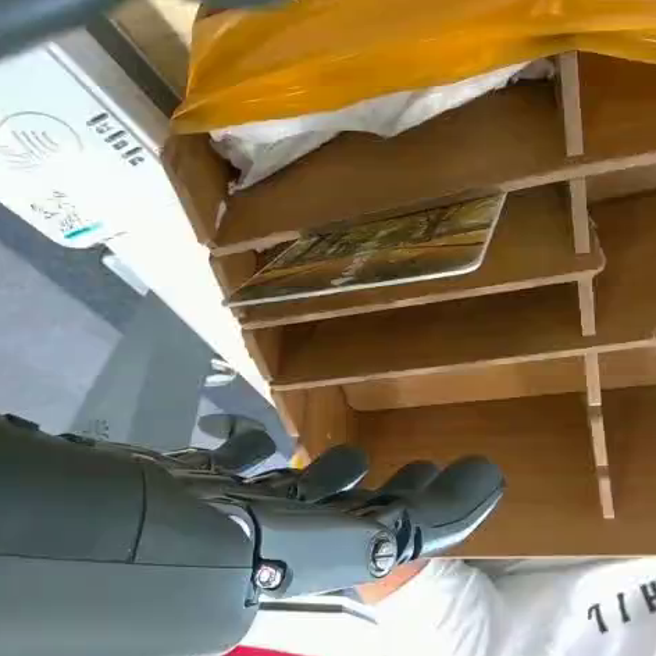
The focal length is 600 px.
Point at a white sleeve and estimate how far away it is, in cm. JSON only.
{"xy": [439, 619], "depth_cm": 65.9}
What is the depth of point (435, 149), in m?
0.161
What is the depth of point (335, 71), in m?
0.143
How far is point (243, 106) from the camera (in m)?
0.154
